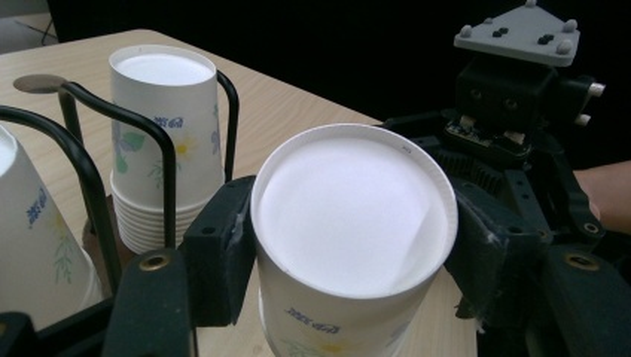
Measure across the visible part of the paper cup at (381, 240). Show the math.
Real span: about 4.7 cm
Edges: (256, 240), (454, 240)
Span in the image = 454 - 256 = 198 px
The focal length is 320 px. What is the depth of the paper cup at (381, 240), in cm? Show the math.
Distance = focal length * real span / span in the image = 320 * 4.7 / 198 = 7.6 cm
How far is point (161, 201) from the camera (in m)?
0.191
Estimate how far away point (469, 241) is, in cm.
8.0
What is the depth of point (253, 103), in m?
0.463
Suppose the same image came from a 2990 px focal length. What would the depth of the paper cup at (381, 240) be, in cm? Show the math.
Distance = focal length * real span / span in the image = 2990 * 4.7 / 198 = 71.0 cm
